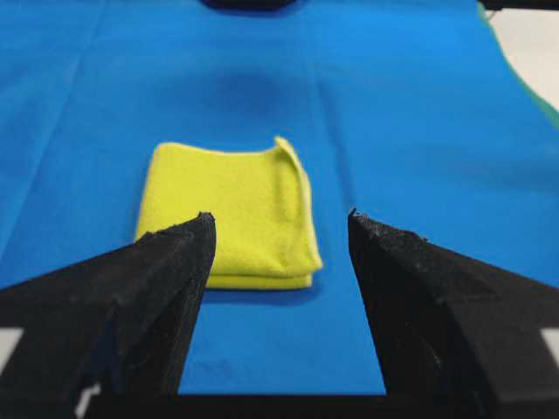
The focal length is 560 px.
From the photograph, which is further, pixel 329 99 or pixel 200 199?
pixel 329 99

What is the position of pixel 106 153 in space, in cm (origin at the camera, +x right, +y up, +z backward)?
(-15.6, 5.1, -53.2)

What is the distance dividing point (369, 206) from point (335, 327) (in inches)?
5.27

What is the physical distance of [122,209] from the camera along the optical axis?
47.9 centimetres

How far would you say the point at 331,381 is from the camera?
37.4cm

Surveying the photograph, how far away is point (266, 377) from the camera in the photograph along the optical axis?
1.227ft

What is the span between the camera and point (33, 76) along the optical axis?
0.62 m

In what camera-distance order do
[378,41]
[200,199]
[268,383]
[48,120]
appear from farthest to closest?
[378,41]
[48,120]
[200,199]
[268,383]

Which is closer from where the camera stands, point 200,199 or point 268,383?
point 268,383

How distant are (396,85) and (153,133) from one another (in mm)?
286

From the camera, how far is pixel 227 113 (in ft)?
1.93

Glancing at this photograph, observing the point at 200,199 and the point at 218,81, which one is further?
the point at 218,81

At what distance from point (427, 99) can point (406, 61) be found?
0.08 m

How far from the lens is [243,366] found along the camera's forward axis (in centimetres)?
37.9

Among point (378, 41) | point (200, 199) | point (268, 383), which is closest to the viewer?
point (268, 383)

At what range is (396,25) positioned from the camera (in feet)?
2.48

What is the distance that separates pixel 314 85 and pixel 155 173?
238 millimetres

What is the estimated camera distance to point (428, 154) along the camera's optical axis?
0.56 meters

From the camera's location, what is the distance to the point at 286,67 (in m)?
0.66

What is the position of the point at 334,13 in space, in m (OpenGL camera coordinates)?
(0.091, 0.268, -0.771)

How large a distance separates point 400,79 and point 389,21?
5.97 inches

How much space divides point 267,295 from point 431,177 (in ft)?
0.69

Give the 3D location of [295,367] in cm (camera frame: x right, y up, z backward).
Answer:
(1.8, -11.0, -38.0)
